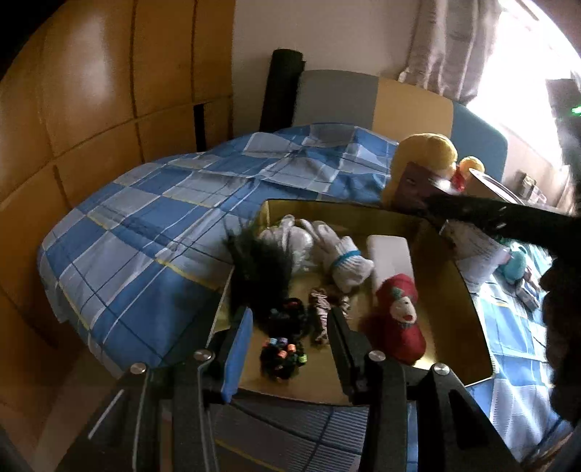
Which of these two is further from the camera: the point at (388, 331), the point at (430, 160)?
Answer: the point at (430, 160)
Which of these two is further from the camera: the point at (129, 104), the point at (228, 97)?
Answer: the point at (228, 97)
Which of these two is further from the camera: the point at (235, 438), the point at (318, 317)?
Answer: the point at (318, 317)
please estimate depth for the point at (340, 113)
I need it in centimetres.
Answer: 84.2 cm
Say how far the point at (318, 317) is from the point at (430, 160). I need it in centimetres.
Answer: 29.9 cm
